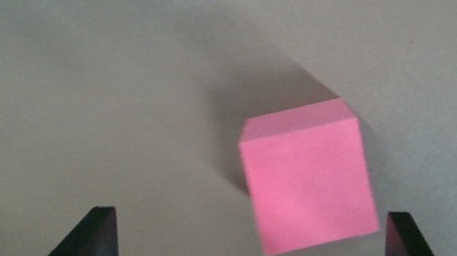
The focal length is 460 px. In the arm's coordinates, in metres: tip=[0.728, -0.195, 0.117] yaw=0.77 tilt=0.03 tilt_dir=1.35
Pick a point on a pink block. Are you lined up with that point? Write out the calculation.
Pink block: pixel (302, 153)
Going straight down, the gripper lands at: (257, 178)
Gap right in the picture ≈ 0.023 m
Gap up in the picture ≈ 0.012 m
Picture right, in the arm's axes = (cos(yaw), sin(yaw)) = (cos(0.77), sin(0.77)) = (0.718, 0.696)
Picture up, in the arm's axes = (-sin(yaw), cos(yaw)) = (-0.696, 0.718)
Move = gap right × picture right + gap up × picture up = 0.023 × (0.718, 0.696) + 0.012 × (-0.696, 0.718) = (0.008, 0.025) m
New position = tip + move = (0.728, -0.195) + (0.008, 0.025) = (0.736, -0.170) m
Length of the move = √(0.008² + 0.025²) = 0.026 m
Lined up (within 0.02 m)? 0.026 ≥ 0.02, so no
